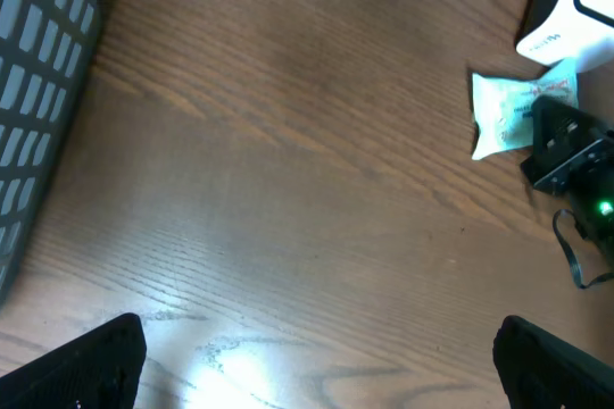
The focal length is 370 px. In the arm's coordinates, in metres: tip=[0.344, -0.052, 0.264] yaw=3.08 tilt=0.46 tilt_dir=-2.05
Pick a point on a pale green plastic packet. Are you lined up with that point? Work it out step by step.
Pale green plastic packet: at (505, 97)
Going straight down, the gripper lands at: (260, 228)
Gap right in the picture ≈ 0.258 m
Gap up in the picture ≈ 0.140 m
Picture right, in the arm's axes = (cos(yaw), sin(yaw)) = (cos(3.08), sin(3.08)) = (-0.998, 0.062)
Picture up, in the arm's axes = (-sin(yaw), cos(yaw)) = (-0.062, -0.998)
Move = gap right · picture right + gap up · picture up = 0.258 · (-0.998, 0.062) + 0.140 · (-0.062, -0.998) = (-0.266, -0.124) m
Goal = tip + move = (0.344, -0.052) + (-0.266, -0.124) = (0.078, -0.176) m
Distance to move = √((-0.266)² + (-0.124)²) = 0.293 m
Lined up (within 0.02 m)? 0.293 ≥ 0.02, so no
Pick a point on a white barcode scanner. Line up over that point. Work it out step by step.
White barcode scanner: at (581, 28)
Going straight down, the gripper lands at: (260, 228)
Gap right in the picture ≈ 0.298 m
Gap up in the picture ≈ 0.195 m
Picture right, in the arm's axes = (cos(yaw), sin(yaw)) = (cos(3.08), sin(3.08)) = (-0.998, 0.062)
Picture up, in the arm's axes = (-sin(yaw), cos(yaw)) = (-0.062, -0.998)
Move = gap right · picture right + gap up · picture up = 0.298 · (-0.998, 0.062) + 0.195 · (-0.062, -0.998) = (-0.309, -0.176) m
Goal = tip + move = (0.344, -0.052) + (-0.309, -0.176) = (0.035, -0.228) m
Distance to move = √((-0.309)² + (-0.176)²) = 0.356 m
Lined up before the move (within 0.02 m)? 0.356 ≥ 0.02, so no
